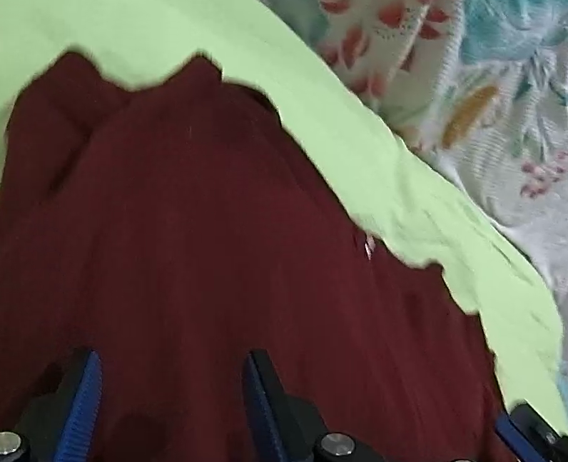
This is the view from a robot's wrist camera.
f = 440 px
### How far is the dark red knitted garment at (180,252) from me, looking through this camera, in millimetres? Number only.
186

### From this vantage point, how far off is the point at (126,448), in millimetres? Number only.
132

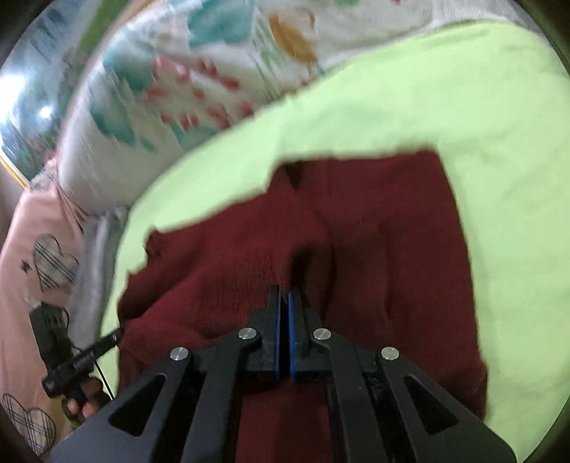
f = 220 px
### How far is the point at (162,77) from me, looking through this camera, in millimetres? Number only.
286

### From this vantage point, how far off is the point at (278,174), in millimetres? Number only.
211

